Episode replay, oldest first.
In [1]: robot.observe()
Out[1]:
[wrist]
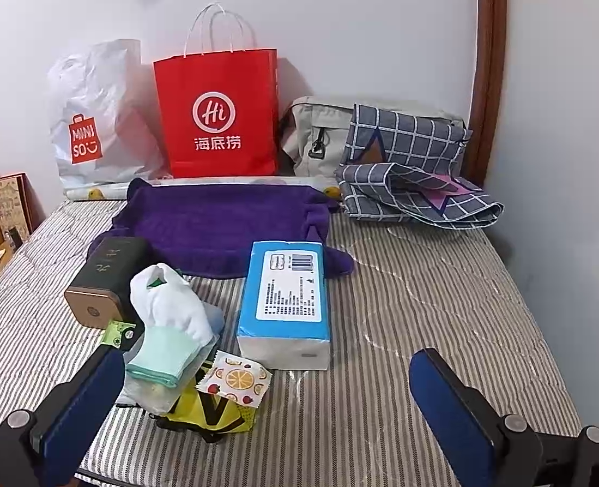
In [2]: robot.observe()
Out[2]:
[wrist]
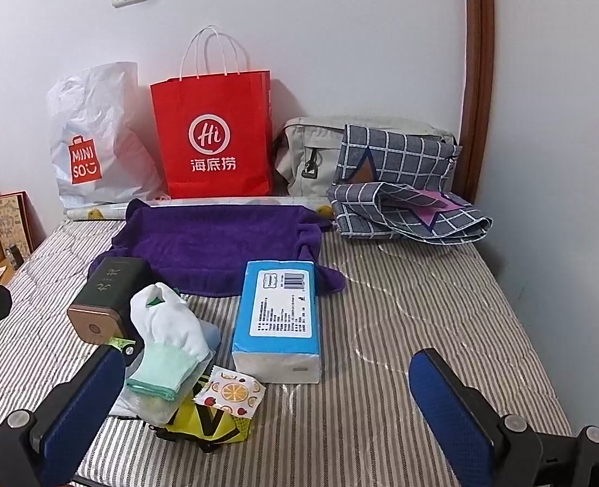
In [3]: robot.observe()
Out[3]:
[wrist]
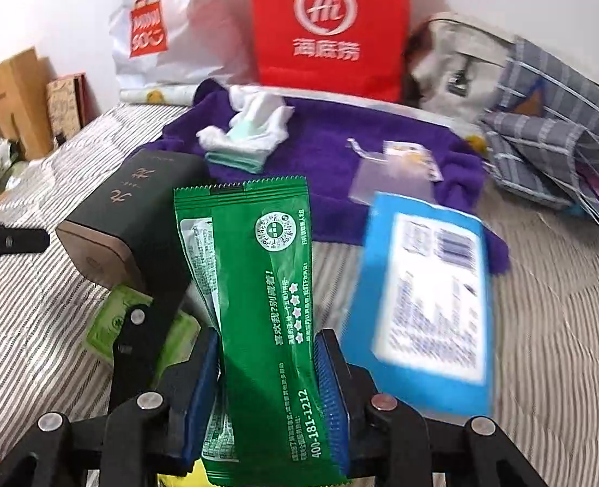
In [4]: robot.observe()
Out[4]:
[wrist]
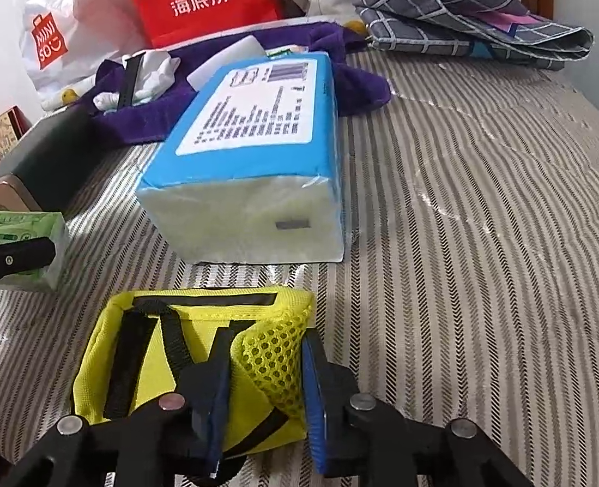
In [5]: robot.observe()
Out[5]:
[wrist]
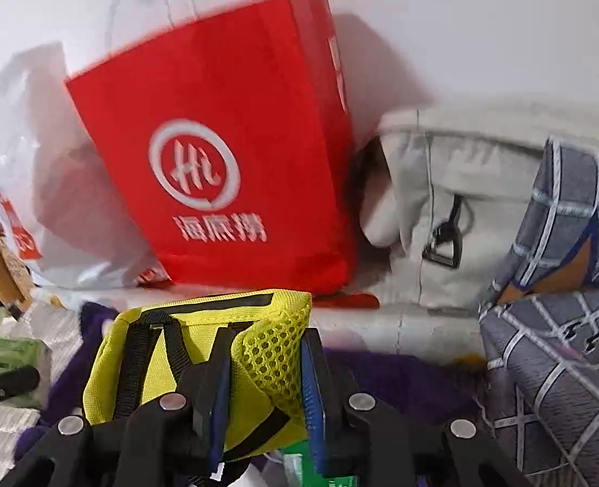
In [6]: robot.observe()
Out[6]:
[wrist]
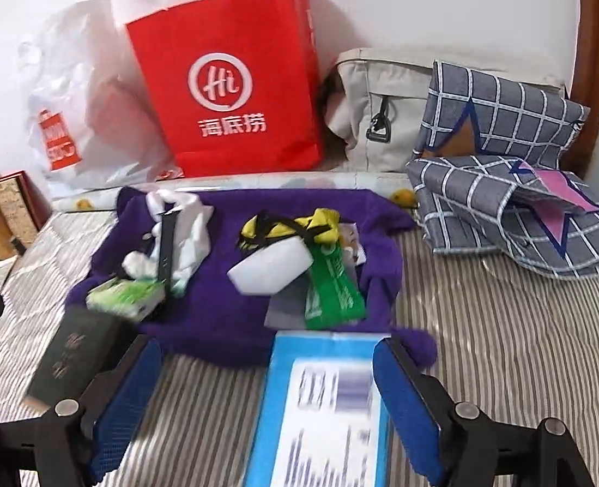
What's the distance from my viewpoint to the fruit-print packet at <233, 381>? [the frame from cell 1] 11.4 inches
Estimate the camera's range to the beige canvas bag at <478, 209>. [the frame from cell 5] 9.0 inches
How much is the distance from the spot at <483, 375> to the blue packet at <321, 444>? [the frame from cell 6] 6.8 inches
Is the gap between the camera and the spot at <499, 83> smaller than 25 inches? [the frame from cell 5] yes
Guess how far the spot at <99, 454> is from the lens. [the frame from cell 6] 2.2 inches
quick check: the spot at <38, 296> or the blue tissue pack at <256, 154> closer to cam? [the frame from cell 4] the blue tissue pack at <256, 154>
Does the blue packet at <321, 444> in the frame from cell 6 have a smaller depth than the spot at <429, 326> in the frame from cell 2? yes
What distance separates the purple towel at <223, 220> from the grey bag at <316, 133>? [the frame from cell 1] 10.1 inches
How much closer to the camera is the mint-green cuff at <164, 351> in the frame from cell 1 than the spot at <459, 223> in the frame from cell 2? 8.9 inches
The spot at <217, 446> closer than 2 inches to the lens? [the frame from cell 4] no
